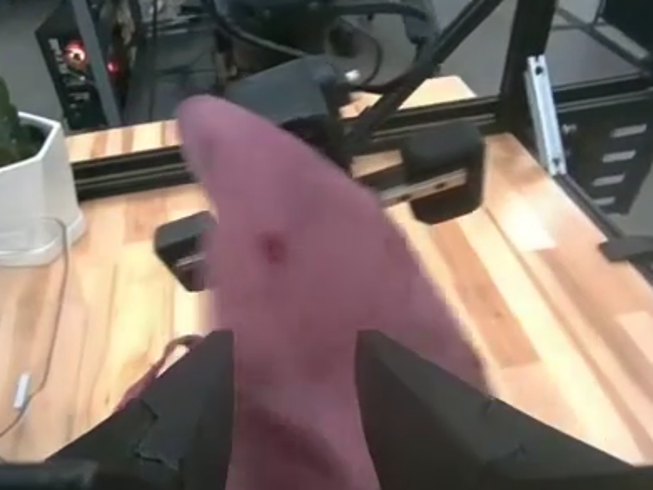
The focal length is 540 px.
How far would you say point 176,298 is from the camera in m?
0.573

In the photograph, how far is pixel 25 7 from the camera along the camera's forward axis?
12.842ft

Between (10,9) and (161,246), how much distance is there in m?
4.654

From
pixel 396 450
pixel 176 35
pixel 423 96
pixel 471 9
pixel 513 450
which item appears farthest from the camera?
pixel 176 35

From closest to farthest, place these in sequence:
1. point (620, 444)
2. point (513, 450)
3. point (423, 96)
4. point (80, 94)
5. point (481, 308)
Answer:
point (513, 450) → point (620, 444) → point (481, 308) → point (423, 96) → point (80, 94)

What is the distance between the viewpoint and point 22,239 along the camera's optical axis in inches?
23.22

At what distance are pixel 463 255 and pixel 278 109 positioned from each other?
396 mm

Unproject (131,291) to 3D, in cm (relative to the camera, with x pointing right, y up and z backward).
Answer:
(-21.9, -5.2, -58.2)

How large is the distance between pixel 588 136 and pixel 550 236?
0.266 metres

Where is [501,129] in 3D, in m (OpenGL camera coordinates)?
(0.238, 0.159, -0.794)

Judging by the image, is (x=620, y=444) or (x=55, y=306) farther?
(x=55, y=306)

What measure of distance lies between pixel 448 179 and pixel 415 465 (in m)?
0.227

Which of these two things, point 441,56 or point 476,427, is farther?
point 441,56

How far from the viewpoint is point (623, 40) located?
2.867 metres

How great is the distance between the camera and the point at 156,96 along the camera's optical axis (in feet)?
7.772

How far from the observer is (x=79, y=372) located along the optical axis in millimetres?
501

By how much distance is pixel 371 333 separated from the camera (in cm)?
10.5

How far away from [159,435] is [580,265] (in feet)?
1.991

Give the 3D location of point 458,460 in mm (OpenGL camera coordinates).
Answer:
(16, -26, -68)

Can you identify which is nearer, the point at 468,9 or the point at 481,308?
the point at 481,308

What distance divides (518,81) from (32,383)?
2.245 feet

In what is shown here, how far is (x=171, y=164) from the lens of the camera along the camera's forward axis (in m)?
0.744

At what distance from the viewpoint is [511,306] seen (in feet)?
1.836
